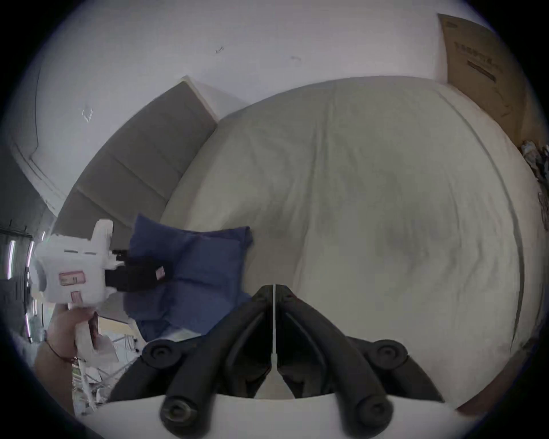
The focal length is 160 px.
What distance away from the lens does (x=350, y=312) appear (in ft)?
0.558

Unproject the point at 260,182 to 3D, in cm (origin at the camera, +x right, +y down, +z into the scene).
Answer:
(-3.1, -8.5, 36.0)

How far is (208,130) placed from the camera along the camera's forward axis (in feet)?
2.515

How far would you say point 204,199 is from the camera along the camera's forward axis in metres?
0.429

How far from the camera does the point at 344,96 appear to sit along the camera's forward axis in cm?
44.2

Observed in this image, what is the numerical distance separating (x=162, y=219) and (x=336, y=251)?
0.568m

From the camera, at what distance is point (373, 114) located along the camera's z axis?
13.20 inches

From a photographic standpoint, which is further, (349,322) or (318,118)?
(318,118)

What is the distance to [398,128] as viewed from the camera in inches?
10.97

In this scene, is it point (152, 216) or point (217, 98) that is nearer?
point (152, 216)

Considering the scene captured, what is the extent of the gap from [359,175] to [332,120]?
0.761 ft

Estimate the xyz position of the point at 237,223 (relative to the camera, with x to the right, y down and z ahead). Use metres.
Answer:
(-0.076, 0.007, 0.327)

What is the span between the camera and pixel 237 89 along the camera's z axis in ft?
2.308

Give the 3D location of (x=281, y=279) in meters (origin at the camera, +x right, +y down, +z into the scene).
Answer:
(0.011, 0.089, 0.232)

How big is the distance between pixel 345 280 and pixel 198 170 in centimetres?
59.3

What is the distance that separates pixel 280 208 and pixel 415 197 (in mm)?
241

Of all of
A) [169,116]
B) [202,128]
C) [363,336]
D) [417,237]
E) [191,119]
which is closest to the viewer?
[363,336]

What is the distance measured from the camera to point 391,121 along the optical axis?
297 mm

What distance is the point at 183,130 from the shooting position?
61.1cm

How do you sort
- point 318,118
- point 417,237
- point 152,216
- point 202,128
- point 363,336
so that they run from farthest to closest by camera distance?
1. point 202,128
2. point 152,216
3. point 318,118
4. point 417,237
5. point 363,336

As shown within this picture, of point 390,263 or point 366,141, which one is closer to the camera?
point 390,263

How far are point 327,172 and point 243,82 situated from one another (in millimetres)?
796

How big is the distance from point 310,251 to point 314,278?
42mm
